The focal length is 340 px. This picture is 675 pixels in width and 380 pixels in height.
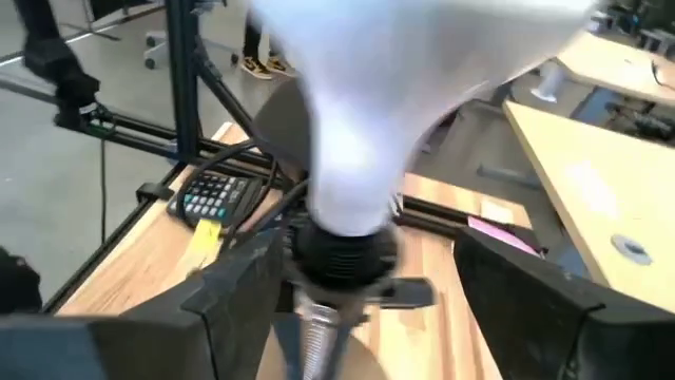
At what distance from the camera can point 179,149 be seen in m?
0.67

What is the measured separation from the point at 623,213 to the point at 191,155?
969 mm

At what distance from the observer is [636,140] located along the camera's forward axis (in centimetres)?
113.3

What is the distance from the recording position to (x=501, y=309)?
0.260 feet

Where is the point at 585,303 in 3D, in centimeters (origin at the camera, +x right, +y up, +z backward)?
(4.4, -2.0, -5.9)

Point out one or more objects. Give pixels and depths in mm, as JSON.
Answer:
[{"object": "black socket", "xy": [343, 248], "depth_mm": 146}]

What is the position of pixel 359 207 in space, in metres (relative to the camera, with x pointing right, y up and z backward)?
(0.009, -0.007, -0.135)

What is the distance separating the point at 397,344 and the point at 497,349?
46.2cm

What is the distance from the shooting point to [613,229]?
2.356ft

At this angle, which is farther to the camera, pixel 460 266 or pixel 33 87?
pixel 33 87

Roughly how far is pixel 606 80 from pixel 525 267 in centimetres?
190.2

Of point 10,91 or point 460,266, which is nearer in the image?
point 460,266

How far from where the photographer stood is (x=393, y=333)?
513 mm

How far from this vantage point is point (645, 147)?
110.1 centimetres

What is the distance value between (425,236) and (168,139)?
0.56 metres

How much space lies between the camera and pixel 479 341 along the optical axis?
532 millimetres

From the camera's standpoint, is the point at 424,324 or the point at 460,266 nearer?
the point at 460,266

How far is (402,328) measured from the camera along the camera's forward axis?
1.714 feet
